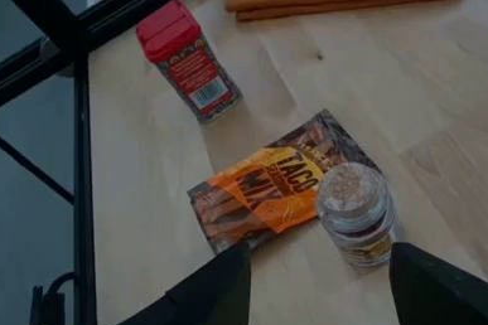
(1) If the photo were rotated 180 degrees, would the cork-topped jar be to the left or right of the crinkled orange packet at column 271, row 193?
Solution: left
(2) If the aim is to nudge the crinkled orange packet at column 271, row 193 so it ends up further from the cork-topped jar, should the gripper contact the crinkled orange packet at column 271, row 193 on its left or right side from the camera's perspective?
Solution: right
